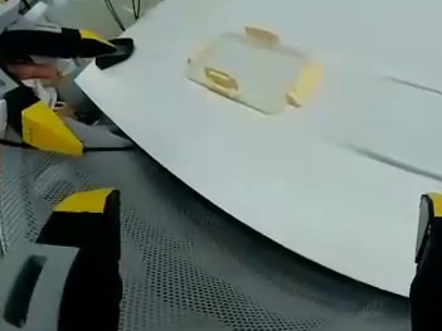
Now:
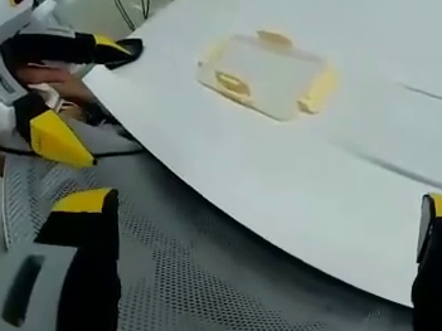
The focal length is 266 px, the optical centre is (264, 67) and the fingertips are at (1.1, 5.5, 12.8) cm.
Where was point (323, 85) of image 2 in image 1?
[309, 79]
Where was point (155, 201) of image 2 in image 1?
[148, 197]
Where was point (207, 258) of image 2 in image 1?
[202, 253]
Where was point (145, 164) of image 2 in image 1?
[137, 160]
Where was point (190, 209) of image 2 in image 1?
[183, 204]
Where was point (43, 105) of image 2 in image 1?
[33, 96]
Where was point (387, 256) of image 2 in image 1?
[380, 245]
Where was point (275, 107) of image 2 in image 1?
[263, 101]
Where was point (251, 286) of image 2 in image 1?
[247, 281]
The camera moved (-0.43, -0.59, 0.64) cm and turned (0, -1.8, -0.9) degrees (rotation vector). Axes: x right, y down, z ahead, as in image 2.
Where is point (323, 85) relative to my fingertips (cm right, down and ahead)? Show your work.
Same point in image 1: (309, 79)
Lens distortion: small
Without the rotation = (309, 79) rotated by (0, 1.8, 0.9) degrees = (317, 80)
Shift in x = 317 - 323 = -6 px, too small to triangulate
Depth by eye: about 32.4 cm
Right of the camera: about 7.3 cm
Down from the camera: about 2.3 cm
Offset = (right, down, depth) - fingertips = (7.3, 2.3, 32.4) - (1.1, 5.5, 12.8) = (6.2, -3.2, 19.6) cm
Between the fingers? no
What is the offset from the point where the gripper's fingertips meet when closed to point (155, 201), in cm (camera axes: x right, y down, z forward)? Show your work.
Same point in image 1: (148, 197)
Lens distortion: too large to triangulate
Depth by eye: about 24.2 cm
Right of the camera: about -11.7 cm
Down from the camera: about 14.5 cm
Offset = (right, down, depth) - fingertips = (-11.7, 14.5, 24.2) - (1.1, 5.5, 12.8) = (-12.8, 9.0, 11.4) cm
Between the fingers? no
